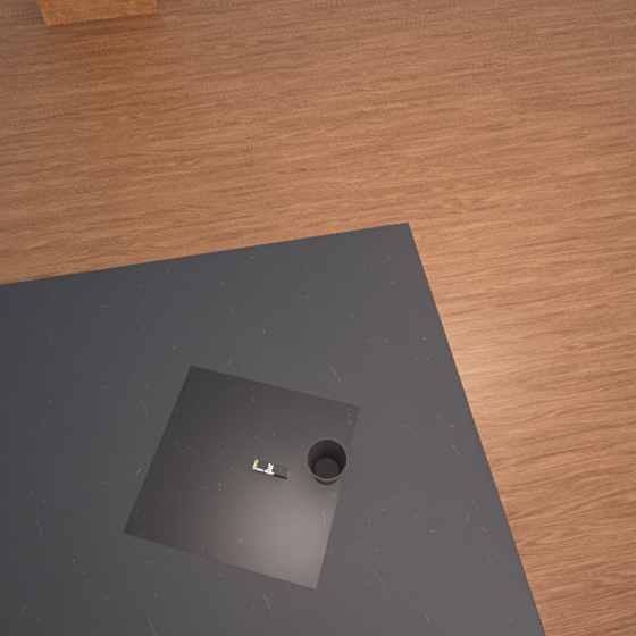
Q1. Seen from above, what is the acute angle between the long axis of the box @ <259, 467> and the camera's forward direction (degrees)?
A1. Roughly 73°

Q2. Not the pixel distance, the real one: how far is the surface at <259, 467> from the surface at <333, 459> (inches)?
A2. Roughly 5.2 in

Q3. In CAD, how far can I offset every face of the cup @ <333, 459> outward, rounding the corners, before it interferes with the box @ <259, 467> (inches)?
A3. Roughly 1.5 in

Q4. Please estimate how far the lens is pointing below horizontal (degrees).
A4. Roughly 61°

